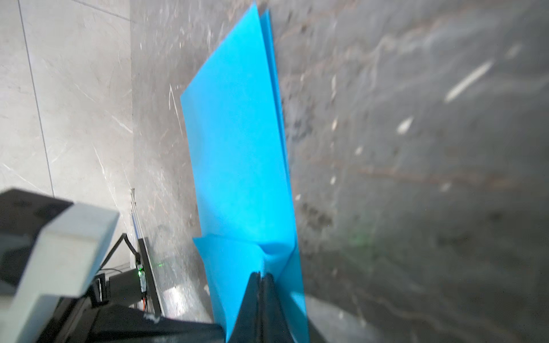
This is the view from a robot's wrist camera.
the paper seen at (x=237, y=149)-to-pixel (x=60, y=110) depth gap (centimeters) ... 35.6
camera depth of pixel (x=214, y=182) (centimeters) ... 13.7
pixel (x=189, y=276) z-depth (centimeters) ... 19.9
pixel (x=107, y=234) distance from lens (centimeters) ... 9.2
